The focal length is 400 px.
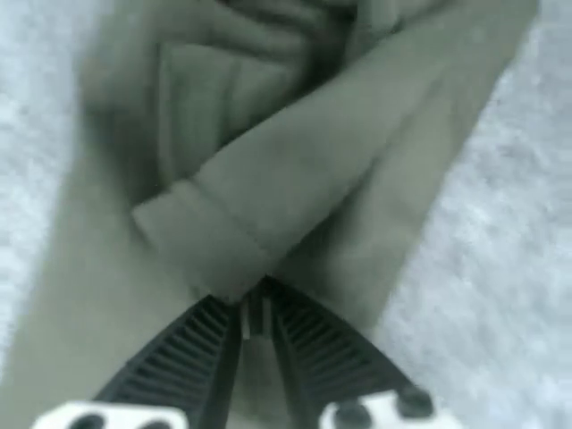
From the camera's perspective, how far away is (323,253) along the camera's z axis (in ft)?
0.420

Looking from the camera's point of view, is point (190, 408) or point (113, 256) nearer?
point (190, 408)

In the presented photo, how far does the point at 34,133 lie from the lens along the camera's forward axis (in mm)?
140

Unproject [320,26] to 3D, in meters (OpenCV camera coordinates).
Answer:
(0.010, -0.052, 0.111)

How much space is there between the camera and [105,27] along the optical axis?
127mm

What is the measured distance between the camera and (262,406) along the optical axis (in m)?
0.147

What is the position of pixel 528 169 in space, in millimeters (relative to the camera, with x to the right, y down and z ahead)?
(79, -15, 131)

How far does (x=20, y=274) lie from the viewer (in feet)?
0.506

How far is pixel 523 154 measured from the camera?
0.425 ft

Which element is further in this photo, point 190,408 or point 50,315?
point 50,315

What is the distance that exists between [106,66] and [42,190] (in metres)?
0.054

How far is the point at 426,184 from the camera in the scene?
4.85 inches

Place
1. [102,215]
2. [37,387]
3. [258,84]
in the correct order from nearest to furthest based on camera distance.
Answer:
[258,84], [102,215], [37,387]

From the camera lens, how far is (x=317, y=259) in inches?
5.08

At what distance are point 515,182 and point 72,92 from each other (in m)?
0.149

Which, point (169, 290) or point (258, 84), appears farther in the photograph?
point (169, 290)

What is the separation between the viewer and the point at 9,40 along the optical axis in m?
0.132

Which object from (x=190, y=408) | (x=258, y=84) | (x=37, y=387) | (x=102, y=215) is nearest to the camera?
(x=190, y=408)

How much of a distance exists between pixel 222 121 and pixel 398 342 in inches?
3.96

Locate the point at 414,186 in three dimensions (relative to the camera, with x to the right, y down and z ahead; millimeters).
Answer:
(39, -9, 123)

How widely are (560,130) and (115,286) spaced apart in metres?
0.155

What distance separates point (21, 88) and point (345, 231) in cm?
11.8

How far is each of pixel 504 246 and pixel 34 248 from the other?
0.168 metres
